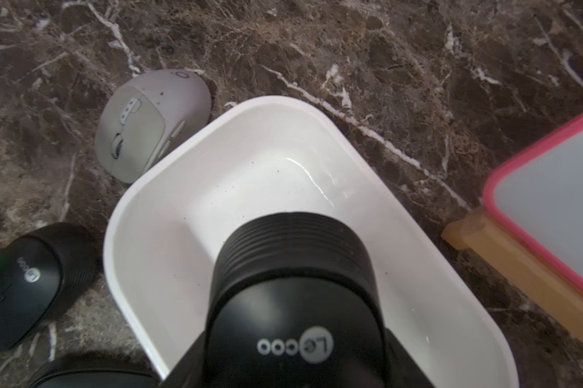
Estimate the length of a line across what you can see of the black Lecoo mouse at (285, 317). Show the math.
Actual span ≈ 5.3 cm
Opposite edges: (207, 317), (381, 317)
Span in pixels = 381 - 207 = 174 px
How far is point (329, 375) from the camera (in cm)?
6.5
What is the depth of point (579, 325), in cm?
16.0
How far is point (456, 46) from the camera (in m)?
0.25
